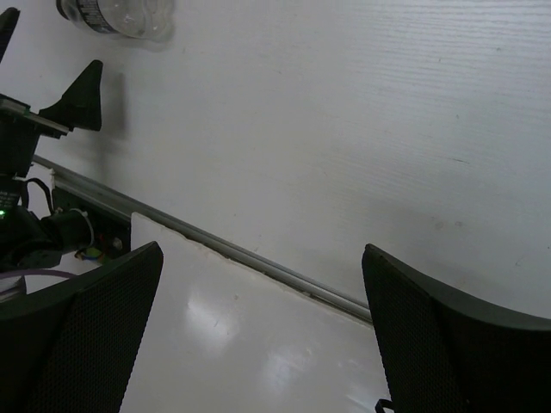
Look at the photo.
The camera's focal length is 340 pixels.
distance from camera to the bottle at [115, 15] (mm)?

Roughly 347 mm

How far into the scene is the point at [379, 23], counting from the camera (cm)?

Roughly 26.9 cm

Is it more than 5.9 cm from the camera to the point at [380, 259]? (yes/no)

Yes

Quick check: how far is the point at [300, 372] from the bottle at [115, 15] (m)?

Roughly 0.440 m

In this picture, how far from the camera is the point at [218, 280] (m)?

Roughly 0.425 m

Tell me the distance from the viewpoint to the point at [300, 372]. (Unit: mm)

Roughly 393 mm

